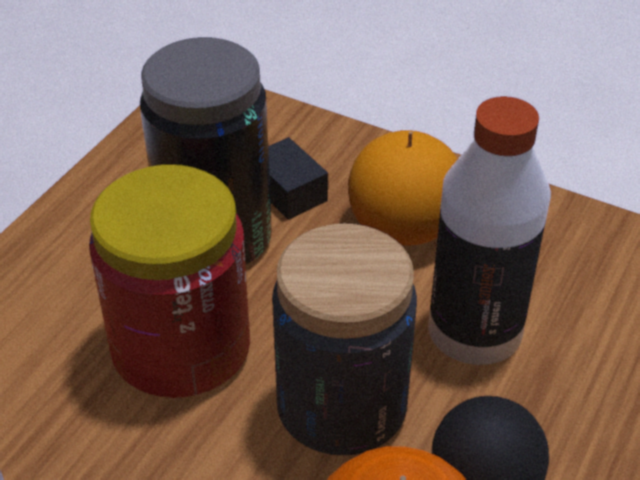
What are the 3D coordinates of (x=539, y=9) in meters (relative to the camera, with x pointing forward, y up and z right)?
(0.867, 0.182, 0.174)

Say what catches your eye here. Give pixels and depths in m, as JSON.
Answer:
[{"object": "bottle", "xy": [489, 236], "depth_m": 0.540}]

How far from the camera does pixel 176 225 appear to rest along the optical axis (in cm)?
53.4

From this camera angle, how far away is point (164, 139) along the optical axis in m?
0.587

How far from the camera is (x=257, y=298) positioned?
0.644 metres

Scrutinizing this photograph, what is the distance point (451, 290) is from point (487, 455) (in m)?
0.104

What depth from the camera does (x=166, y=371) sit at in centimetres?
56.9

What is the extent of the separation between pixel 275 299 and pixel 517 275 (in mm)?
129

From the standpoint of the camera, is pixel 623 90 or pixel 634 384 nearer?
pixel 634 384

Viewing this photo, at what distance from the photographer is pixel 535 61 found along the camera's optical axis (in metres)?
0.817

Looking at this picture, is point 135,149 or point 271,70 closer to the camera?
point 135,149

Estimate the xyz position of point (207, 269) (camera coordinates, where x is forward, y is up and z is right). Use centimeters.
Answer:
(53.5, -1.4, -5.5)

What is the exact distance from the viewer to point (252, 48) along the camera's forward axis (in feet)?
2.719

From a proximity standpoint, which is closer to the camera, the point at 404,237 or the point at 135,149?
the point at 404,237

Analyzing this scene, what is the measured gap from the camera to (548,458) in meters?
0.522

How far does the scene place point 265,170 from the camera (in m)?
0.628

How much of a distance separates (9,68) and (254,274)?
28.4cm

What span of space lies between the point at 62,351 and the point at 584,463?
11.41 inches
